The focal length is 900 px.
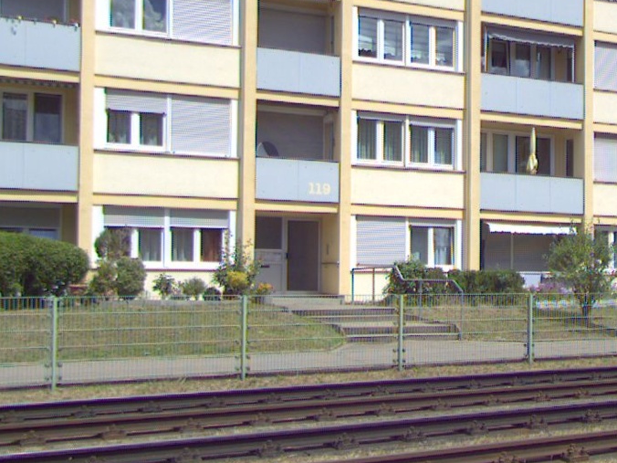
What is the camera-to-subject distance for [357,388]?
11.8 metres

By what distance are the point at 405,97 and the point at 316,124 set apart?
8.22ft

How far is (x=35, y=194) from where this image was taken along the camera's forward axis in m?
20.9

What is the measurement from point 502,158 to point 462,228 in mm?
3054

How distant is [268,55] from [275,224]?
163 inches

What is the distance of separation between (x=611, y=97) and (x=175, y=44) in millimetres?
12807

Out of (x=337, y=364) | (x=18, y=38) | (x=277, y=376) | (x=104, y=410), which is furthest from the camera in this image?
(x=18, y=38)

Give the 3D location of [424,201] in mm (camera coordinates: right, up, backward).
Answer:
(3155, 785, -24030)

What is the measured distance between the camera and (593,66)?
26011mm

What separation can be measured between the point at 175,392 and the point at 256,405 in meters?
1.50

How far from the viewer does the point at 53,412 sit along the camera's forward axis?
403 inches

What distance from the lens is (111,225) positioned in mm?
20269

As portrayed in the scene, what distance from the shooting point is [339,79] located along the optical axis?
23.1 meters

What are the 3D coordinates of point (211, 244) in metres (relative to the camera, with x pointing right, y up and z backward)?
(-2.34, -0.31, -22.65)

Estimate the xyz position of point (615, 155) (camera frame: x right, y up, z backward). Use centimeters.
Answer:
(922, 220, -2616)

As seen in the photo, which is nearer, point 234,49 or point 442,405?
point 442,405

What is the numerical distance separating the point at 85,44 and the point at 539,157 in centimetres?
1381

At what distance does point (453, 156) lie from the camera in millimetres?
24421

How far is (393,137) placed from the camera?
2437 cm

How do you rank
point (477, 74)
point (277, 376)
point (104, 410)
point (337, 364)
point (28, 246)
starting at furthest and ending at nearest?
point (477, 74)
point (28, 246)
point (337, 364)
point (277, 376)
point (104, 410)

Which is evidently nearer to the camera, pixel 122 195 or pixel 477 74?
pixel 122 195

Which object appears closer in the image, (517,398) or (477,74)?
(517,398)

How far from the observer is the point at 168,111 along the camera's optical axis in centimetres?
2208
